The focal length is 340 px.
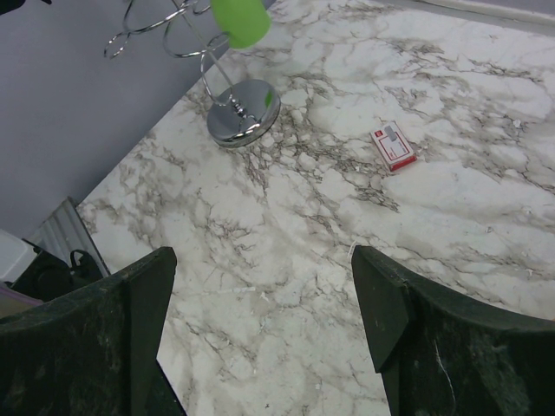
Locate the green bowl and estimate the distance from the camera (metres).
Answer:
[240,21], 0.523 metres

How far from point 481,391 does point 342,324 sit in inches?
14.15

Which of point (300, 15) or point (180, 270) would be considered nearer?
point (180, 270)

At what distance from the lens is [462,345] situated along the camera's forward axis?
0.064m

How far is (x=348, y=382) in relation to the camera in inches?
14.75

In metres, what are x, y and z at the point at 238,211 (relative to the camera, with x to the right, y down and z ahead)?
(-0.065, 0.002, 0.545)

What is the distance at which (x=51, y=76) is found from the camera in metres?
0.620

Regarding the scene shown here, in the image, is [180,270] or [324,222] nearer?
[324,222]

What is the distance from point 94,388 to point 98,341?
11mm

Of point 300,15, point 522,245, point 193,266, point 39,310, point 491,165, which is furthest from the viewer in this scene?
point 300,15

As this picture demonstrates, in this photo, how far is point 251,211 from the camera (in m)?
0.534

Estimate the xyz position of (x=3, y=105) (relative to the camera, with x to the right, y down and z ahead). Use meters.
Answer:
(-0.490, -0.185, 0.599)

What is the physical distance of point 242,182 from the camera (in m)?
0.568

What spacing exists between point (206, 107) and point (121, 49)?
0.190 meters

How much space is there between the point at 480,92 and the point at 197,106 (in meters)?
0.517

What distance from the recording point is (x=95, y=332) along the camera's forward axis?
0.082 m

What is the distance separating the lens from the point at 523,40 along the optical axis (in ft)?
1.556

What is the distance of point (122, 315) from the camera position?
9.6cm
